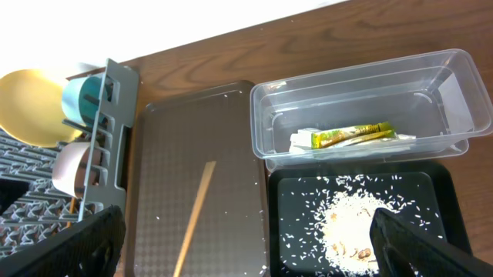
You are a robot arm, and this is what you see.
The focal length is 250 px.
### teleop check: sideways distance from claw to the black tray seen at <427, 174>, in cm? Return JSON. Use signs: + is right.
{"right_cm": 28.9}

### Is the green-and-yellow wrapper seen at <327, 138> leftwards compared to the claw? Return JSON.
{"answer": false}

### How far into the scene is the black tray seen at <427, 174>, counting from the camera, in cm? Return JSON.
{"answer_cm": 39.4}

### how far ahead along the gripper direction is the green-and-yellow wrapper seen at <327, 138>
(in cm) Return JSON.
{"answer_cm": 31.7}

